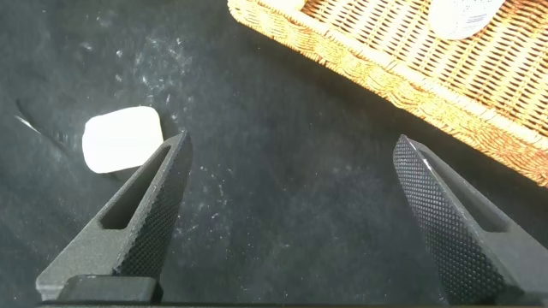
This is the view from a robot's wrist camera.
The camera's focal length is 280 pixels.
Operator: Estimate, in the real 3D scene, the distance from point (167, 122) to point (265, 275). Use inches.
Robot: 8 inches
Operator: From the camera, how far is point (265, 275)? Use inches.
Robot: 11 inches
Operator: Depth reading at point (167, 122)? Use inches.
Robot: 12 inches
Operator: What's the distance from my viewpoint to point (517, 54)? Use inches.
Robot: 10 inches
